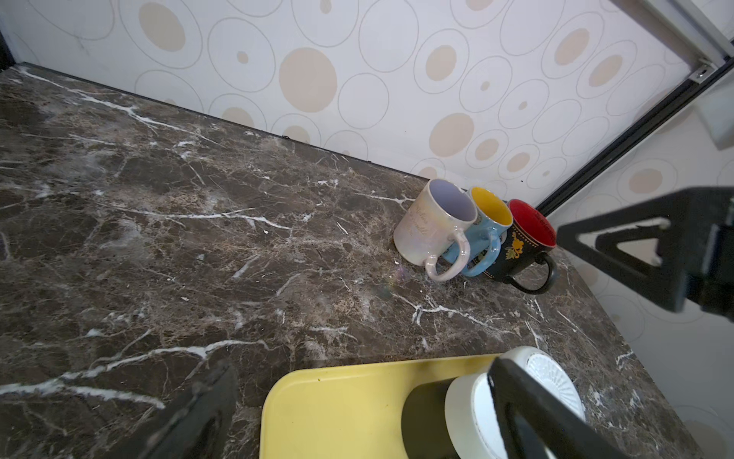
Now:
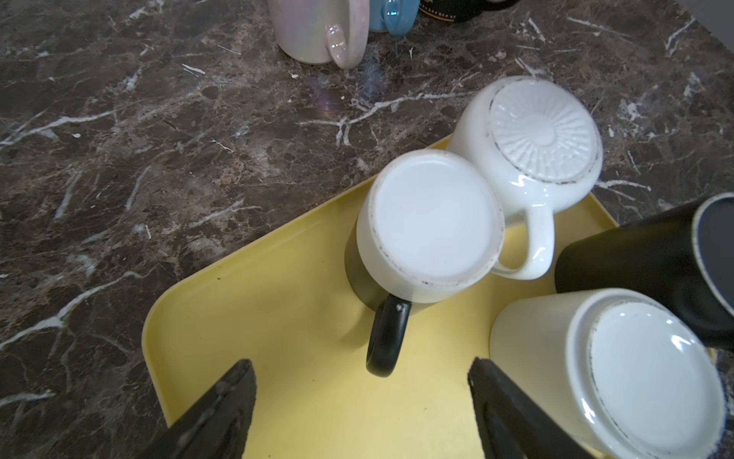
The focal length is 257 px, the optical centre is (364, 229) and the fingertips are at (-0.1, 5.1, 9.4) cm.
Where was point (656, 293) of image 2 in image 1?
out of view
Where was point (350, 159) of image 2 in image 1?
[418, 336]
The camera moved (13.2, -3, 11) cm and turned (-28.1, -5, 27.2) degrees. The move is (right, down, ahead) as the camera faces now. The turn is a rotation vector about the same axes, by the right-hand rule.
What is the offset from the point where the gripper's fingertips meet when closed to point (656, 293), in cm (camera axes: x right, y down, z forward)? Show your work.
Same point in image 1: out of view, so can't triangulate
Depth by eye ≈ 15.4 cm
Right of the camera ≈ 17.5 cm
Down from the camera ≈ 3.6 cm
From the fingertips = (right, down, depth) - fingertips = (17.5, 3.6, 15.4) - (-0.1, 5.1, 9.4) = (17.6, -1.5, 6.0) cm
Between the fingers? no
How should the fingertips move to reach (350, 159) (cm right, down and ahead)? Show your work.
Same point in image 1: (418, 336)
Lens distortion: small
Without the rotation = (418, 336) rotated by (28.1, 5, -27.2) degrees = (451, 169)
Parallax in x = 451 - 350 = 101 px
Pixels from centre = 451 - 364 = 87 px
Depth = (focal length · move right - pixels from centre · move ahead) / parallax = (257 · 13.2 - 87 · 11) / 101 = (3392.4 - 957) / 101 = 2435.4 / 101 = 24.1 cm
Right of the camera ≈ -1.3 cm
Down from the camera ≈ -6.1 cm
From the fingertips = (right, down, depth) - fingertips = (-1.3, -6.1, 24.1) - (-0.1, 5.1, 9.4) = (-1.2, -11.2, 14.7) cm
Between the fingers? no
